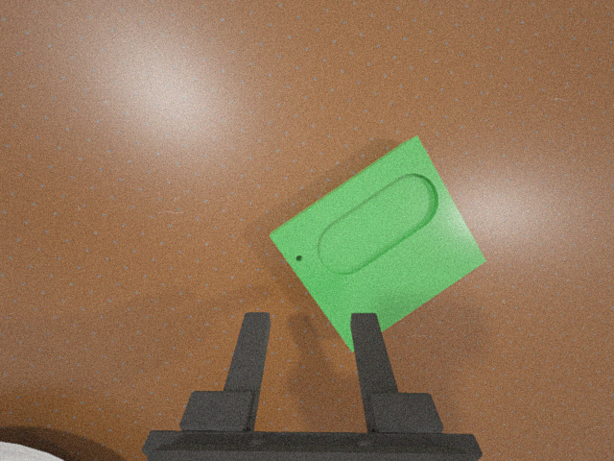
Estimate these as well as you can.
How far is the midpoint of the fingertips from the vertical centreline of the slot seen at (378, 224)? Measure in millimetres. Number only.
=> 68
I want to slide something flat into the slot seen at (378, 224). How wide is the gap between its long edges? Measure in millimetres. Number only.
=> 38
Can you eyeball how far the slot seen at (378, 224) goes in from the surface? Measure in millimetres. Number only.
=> 4
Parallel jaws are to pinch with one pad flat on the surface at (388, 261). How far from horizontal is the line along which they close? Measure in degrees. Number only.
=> 90
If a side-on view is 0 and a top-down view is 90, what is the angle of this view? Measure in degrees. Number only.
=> 81
